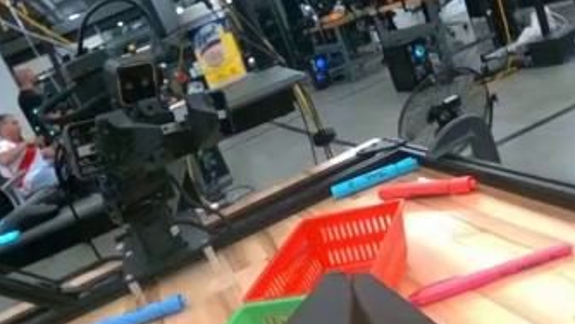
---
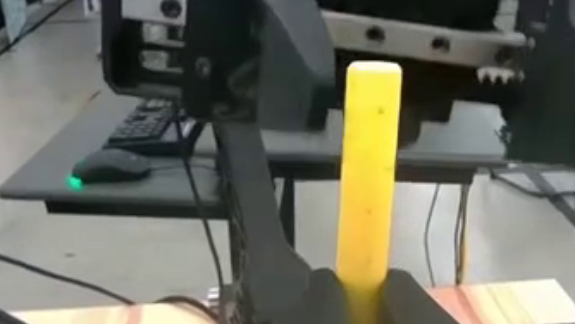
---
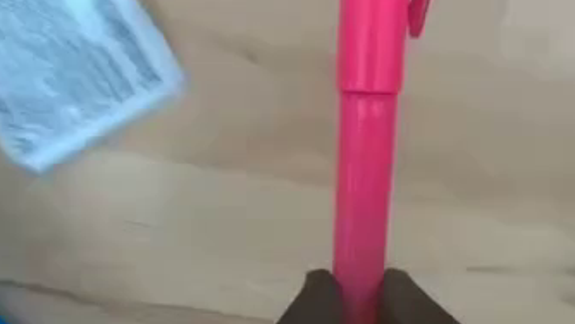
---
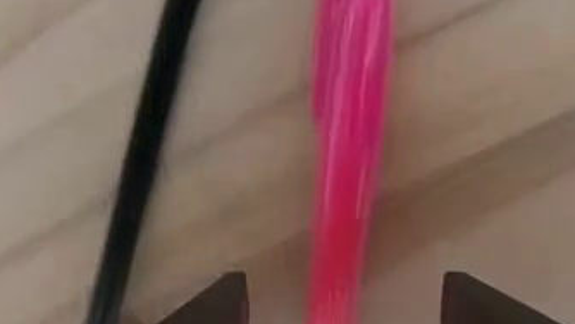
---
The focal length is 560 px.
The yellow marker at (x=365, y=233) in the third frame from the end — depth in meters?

0.093 meters

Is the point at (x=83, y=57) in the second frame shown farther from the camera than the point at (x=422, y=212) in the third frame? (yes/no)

yes

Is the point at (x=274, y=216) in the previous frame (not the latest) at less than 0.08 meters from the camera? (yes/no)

no

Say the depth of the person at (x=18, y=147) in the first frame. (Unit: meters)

5.071 meters

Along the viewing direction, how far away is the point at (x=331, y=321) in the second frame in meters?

0.079 meters

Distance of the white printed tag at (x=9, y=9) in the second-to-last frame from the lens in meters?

0.159 meters

